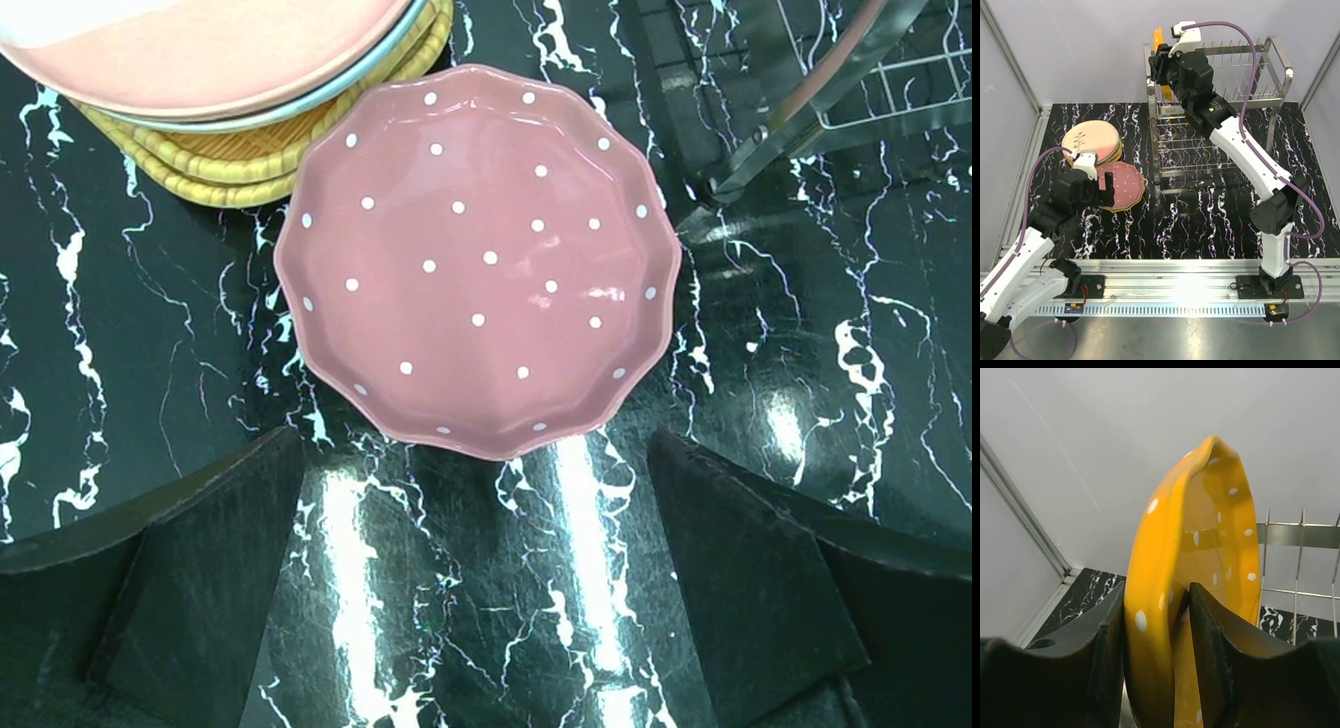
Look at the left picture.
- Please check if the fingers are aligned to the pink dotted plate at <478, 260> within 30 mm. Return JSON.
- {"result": false}
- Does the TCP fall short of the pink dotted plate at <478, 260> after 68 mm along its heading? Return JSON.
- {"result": true}
